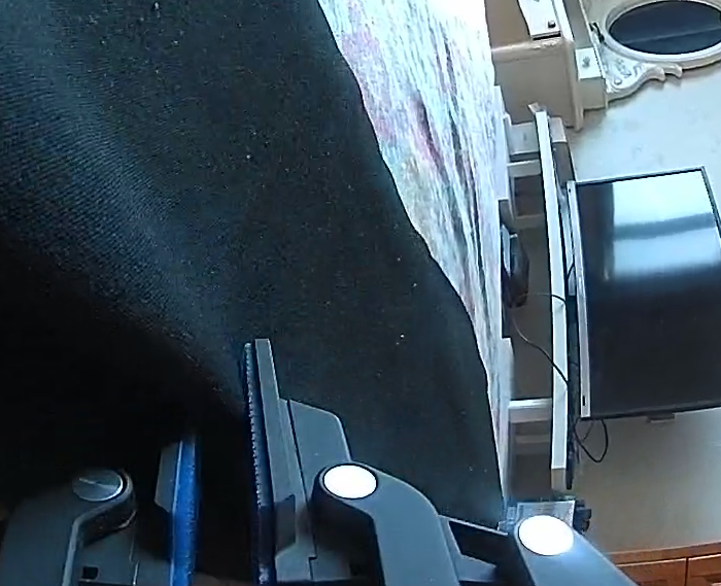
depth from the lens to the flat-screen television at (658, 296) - 171 cm.
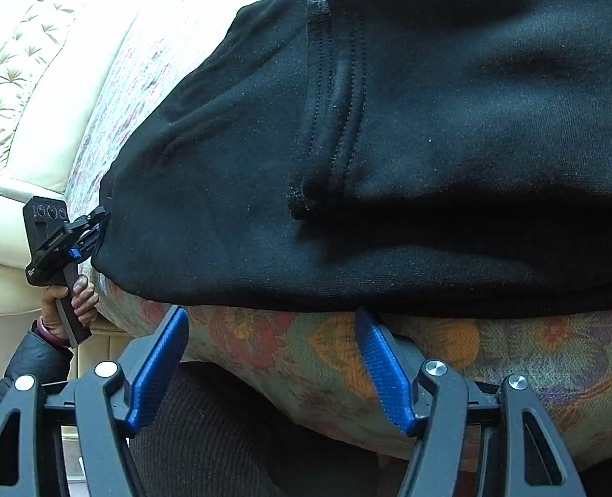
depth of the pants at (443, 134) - 9 cm.
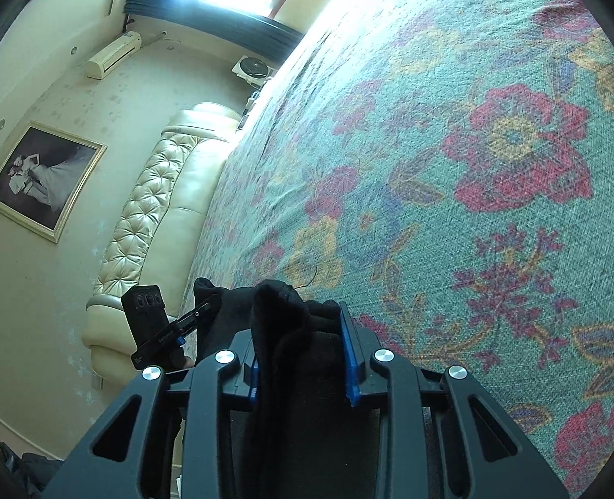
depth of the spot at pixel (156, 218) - 127 cm.
